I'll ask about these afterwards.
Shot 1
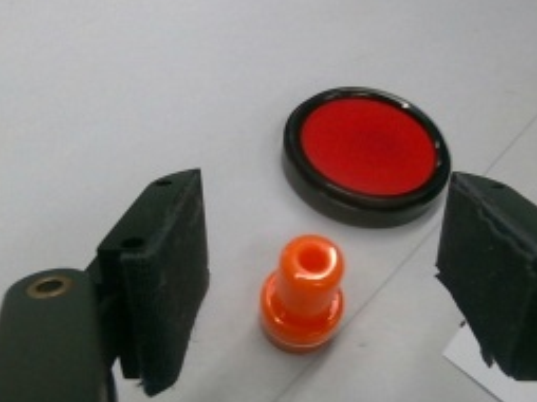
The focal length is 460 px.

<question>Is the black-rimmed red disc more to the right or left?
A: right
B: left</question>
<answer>A</answer>
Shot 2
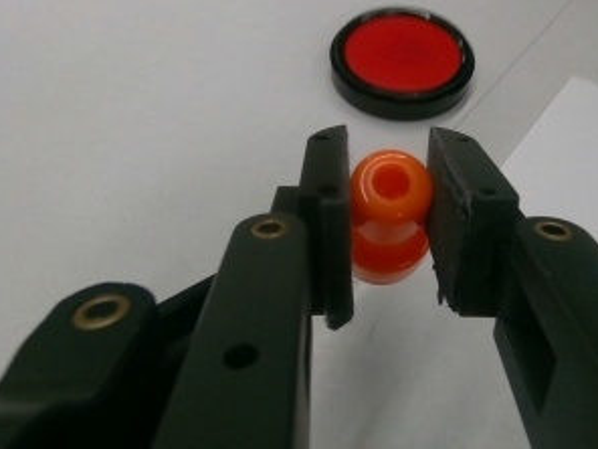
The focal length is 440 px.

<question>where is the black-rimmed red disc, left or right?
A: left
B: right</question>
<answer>B</answer>
